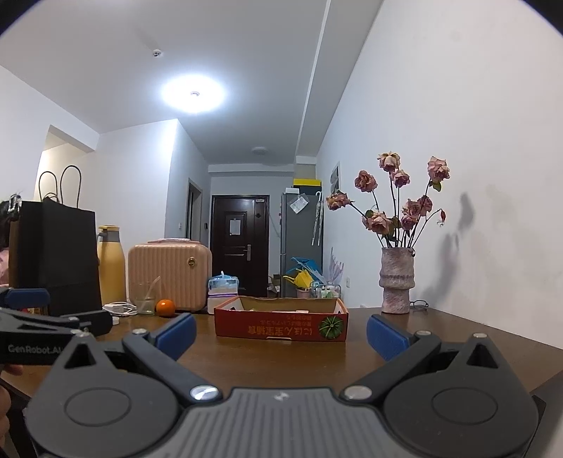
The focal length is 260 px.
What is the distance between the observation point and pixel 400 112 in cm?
114.8

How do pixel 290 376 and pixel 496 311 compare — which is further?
pixel 496 311

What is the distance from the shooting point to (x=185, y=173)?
11.685 ft

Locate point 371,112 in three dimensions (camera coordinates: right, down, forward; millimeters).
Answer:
(614, -993, 1574)

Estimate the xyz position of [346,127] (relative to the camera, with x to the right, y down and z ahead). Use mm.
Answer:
(591, -1186, 2202)

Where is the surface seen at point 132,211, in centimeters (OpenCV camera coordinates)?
(-192.1, -54.0, 290.4)

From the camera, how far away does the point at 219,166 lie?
16.117 feet

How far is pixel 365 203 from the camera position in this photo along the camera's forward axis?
1842 millimetres

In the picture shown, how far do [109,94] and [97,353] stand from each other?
3.359 m

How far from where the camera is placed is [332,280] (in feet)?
9.443

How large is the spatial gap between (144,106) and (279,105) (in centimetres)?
167.6

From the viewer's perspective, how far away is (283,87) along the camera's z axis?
2.392 m

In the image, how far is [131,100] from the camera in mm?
2309

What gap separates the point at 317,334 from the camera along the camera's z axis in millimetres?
597

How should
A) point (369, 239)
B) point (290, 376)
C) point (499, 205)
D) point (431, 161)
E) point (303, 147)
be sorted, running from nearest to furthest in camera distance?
point (290, 376)
point (499, 205)
point (431, 161)
point (369, 239)
point (303, 147)

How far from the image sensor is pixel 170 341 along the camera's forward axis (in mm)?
103

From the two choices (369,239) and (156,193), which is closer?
(369,239)

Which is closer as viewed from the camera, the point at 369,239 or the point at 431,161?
the point at 431,161

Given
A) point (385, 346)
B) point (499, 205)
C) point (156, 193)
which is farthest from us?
point (156, 193)

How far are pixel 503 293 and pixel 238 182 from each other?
16.850ft

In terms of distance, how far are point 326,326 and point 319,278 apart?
7.567ft

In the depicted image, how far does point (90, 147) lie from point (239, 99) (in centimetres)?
228.7

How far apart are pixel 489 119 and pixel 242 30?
1945 mm
